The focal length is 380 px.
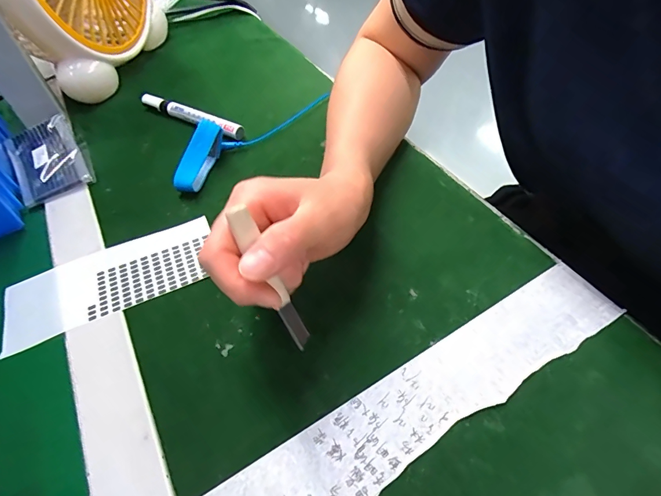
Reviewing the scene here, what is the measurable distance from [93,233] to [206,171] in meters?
0.130

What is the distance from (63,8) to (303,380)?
1.473 feet

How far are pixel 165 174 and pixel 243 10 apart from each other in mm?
382

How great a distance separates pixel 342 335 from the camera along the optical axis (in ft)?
0.860

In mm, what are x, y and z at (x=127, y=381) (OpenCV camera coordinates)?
(-132, 87, 247)

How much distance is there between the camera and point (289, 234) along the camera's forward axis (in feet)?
0.629

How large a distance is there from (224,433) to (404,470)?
10.5cm

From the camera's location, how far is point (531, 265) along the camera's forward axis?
0.942 feet

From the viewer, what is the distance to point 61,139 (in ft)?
1.308

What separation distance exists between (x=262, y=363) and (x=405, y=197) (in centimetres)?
18.4

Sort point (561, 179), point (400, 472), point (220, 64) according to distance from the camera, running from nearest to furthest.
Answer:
point (400, 472)
point (561, 179)
point (220, 64)

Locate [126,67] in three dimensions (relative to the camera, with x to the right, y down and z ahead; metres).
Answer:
(-0.260, -0.229, 0.483)

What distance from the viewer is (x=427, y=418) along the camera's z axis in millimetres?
227

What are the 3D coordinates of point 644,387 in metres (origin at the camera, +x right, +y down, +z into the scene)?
(0.185, 0.082, 0.230)

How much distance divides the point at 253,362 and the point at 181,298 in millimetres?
79

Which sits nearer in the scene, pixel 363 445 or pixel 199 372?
pixel 363 445

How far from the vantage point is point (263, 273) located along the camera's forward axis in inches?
7.34

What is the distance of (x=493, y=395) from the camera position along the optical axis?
0.767 ft

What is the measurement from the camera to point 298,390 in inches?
9.42

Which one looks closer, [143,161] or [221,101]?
[143,161]

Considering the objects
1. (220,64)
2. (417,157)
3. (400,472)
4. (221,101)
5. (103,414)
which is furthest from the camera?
(220,64)

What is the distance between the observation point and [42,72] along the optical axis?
48.1 centimetres

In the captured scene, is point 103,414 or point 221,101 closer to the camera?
point 103,414
